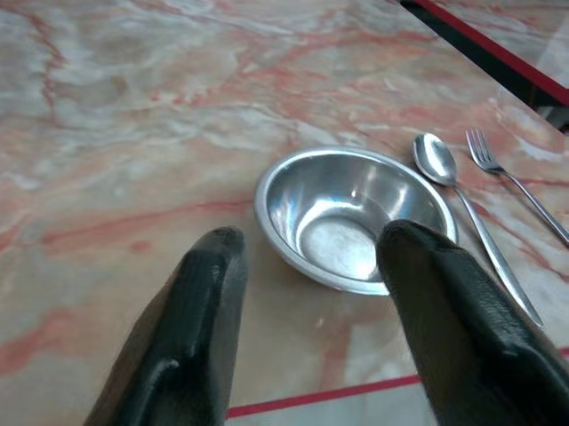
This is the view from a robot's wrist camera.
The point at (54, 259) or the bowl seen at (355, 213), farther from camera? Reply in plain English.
The bowl seen at (355, 213), it's more distant.

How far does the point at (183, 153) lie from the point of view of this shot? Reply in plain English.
The point at (183, 153) sits about 12.1 inches away.

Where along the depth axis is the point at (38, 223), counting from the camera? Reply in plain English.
Estimated at 9.4 inches.

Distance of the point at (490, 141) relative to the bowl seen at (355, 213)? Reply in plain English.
Estimated: 8.5 inches.

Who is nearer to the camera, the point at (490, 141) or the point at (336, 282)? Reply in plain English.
The point at (336, 282) is nearer the lens.

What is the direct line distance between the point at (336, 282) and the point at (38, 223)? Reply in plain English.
Approximately 8.0 inches.

